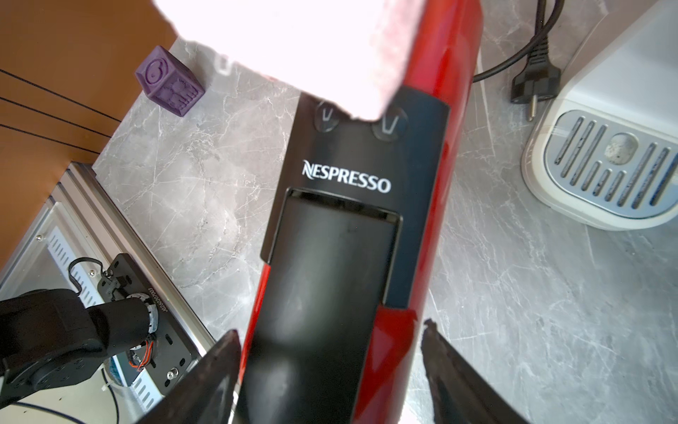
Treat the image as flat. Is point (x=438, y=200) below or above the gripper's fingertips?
Above
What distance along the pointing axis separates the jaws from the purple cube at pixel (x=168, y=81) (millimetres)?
303 millimetres
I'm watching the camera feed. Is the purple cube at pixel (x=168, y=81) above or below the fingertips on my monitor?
Above
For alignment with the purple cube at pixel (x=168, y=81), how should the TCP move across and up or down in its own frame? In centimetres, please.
Left: 22.9 centimetres / up: 8.6 centimetres
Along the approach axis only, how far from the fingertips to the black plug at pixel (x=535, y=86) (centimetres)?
19.1 centimetres
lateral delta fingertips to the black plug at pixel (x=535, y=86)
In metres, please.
Right: 0.194 metres
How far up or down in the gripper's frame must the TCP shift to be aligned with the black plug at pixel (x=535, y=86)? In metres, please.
Up: 0.083 metres
